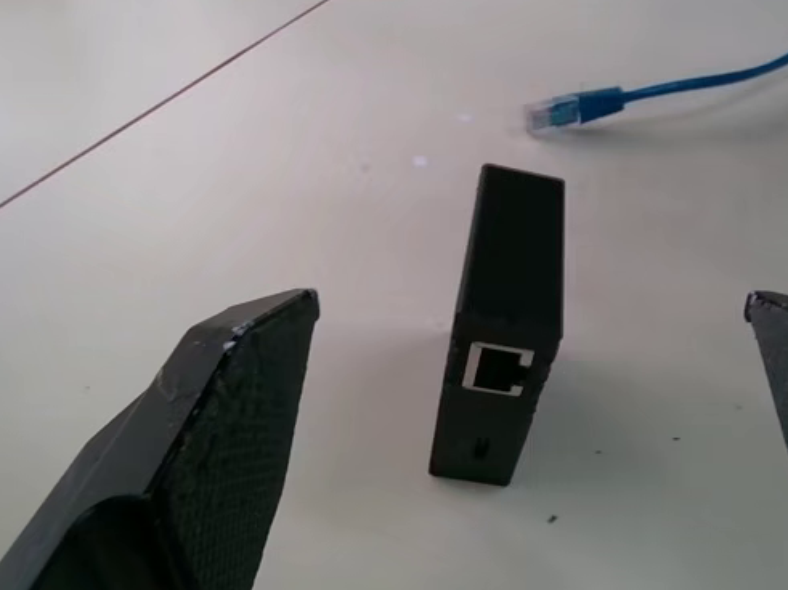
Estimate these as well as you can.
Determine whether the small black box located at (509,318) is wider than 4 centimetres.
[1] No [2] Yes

1

